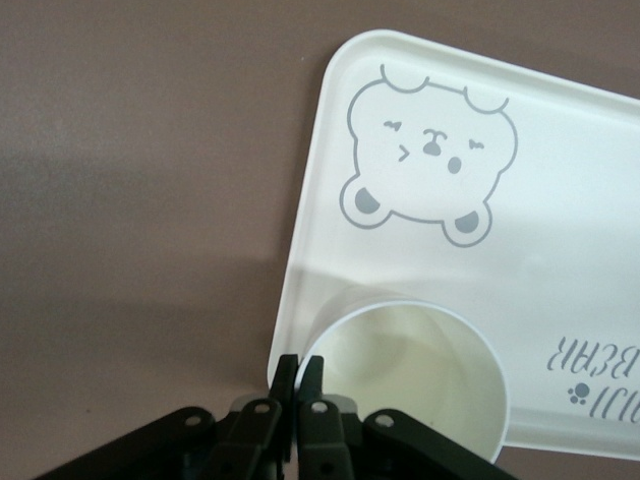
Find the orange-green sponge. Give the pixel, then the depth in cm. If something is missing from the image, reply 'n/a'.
n/a

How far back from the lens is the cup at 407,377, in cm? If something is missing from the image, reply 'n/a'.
Depth: 20.5 cm.

